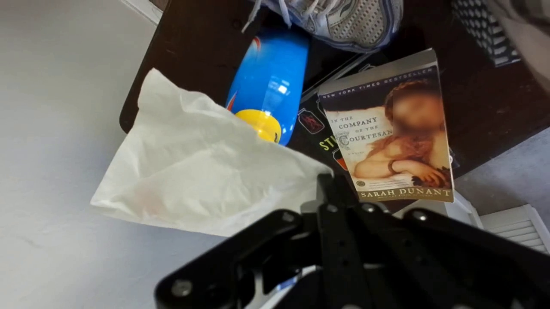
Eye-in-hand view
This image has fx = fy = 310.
which nearer the paperback book near <386, 133> vs the tissue near <206, 167>:
the tissue
Euclidean distance the tissue near <206, 167> to the bottle near <275, 77>:
14.5 cm
the paperback book near <386, 133>_width:
13.1 cm
